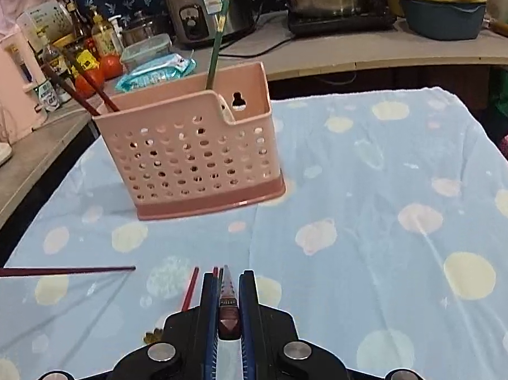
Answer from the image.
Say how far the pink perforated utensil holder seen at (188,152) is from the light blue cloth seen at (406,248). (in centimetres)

24.0cm

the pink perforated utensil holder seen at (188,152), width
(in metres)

0.180m

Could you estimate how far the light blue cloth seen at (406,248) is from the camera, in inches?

11.6in

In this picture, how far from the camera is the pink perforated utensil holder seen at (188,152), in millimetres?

362mm

